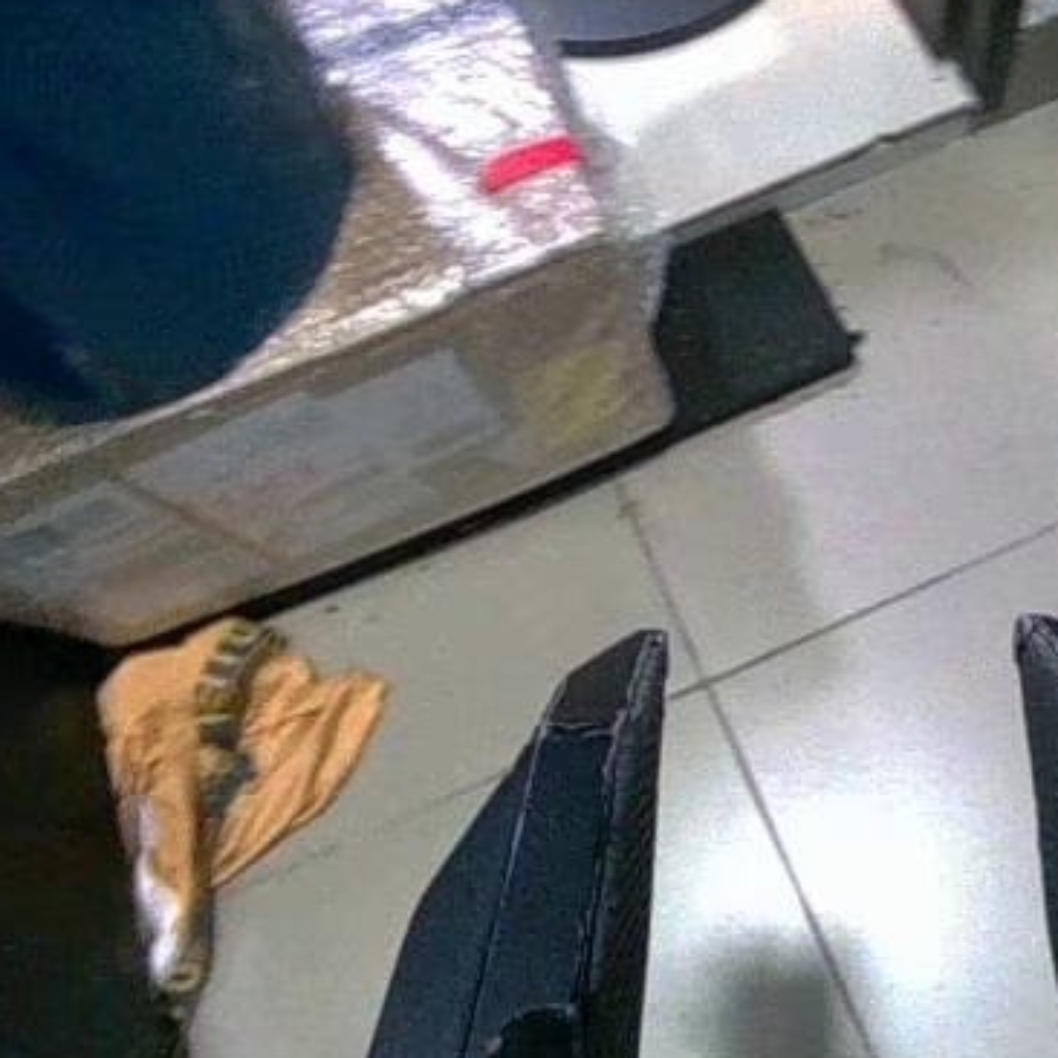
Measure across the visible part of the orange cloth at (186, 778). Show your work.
Real span: about 12.5 cm
Endpoints: (103, 720), (273, 839)
Apparent span = sqrt((273 - 103)^2 + (839 - 720)^2) = 208 px
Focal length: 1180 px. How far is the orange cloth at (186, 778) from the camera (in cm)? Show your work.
Distance = focal length * real span / apparent span = 1180 * 12.5 / 208 = 70.9 cm
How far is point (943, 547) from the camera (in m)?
0.75
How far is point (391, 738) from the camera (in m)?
0.73
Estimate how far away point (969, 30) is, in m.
0.77
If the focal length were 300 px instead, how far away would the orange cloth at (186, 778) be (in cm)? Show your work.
Distance = focal length * real span / apparent span = 300 * 12.5 / 208 = 18.0 cm
